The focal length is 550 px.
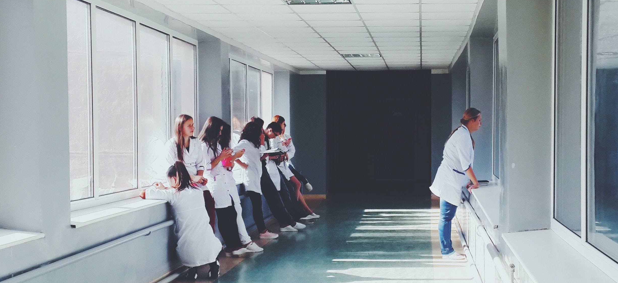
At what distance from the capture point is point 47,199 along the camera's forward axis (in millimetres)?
4082

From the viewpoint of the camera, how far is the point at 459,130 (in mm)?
5605

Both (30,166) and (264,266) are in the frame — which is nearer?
(30,166)

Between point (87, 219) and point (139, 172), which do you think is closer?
point (87, 219)

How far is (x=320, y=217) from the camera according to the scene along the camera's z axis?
9.31m

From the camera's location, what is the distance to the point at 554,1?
333 centimetres

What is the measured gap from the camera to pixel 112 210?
5.04m

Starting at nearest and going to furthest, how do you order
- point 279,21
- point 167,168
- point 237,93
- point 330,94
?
point 167,168, point 279,21, point 237,93, point 330,94

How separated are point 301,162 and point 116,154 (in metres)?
6.88

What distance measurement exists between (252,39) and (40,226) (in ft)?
14.7

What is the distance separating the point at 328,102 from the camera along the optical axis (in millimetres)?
12709

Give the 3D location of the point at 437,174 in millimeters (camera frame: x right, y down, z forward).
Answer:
(1497, 379, 6298)

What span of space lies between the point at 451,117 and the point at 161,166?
7.88m

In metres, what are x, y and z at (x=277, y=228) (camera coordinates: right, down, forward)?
(-0.45, 1.30, 8.45)

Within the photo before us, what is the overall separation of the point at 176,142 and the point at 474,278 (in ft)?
10.1

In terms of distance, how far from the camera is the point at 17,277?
367cm

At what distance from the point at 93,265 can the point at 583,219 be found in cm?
361

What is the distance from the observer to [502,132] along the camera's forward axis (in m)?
3.88

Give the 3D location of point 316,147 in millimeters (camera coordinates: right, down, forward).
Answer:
(202, 131, 12259)

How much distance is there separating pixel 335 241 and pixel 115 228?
313 centimetres

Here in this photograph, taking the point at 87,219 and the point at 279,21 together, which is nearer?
the point at 87,219

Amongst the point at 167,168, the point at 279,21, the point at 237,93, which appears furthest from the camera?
the point at 237,93

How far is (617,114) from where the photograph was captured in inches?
89.4
